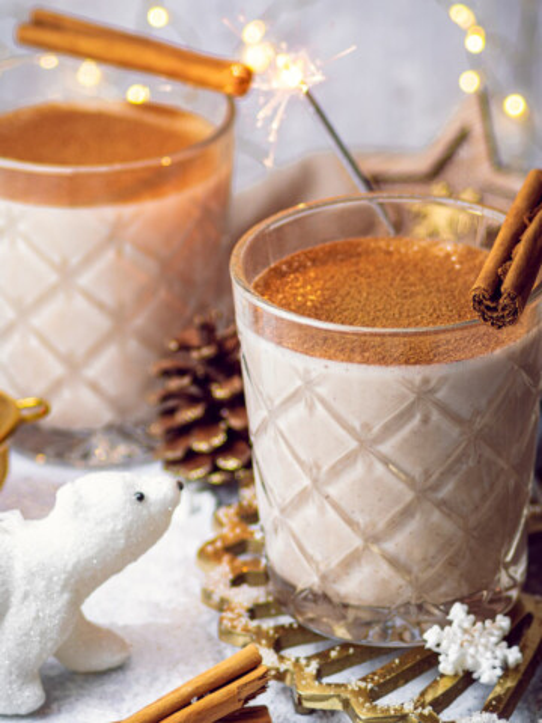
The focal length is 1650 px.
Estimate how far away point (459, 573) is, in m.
0.455
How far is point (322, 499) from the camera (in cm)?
44.9
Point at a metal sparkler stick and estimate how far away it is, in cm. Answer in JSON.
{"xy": [347, 157], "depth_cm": 48.9}
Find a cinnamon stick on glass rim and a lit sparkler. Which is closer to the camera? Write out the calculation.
Cinnamon stick on glass rim: pixel (131, 51), depth ≈ 55.0 cm
Lit sparkler: pixel (289, 86), depth ≈ 48.6 cm
Comparison: 48.6 < 55.0
Answer: lit sparkler
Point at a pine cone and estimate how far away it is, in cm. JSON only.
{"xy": [202, 405], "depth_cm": 53.4}
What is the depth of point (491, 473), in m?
0.446
